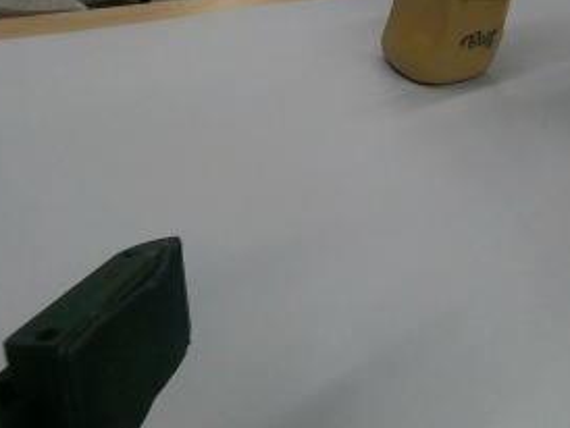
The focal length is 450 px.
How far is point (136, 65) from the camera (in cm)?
30.0
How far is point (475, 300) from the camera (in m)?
0.186
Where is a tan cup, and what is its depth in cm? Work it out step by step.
Pixel: (448, 28)
Edges: (383, 32), (502, 32)
Apparent span = 502 − 383 = 119 px
True span ≈ 8.2 cm
Depth = focal length × true span / apparent span = 450 × 8.2 / 119 = 31.0 cm
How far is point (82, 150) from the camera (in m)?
0.231
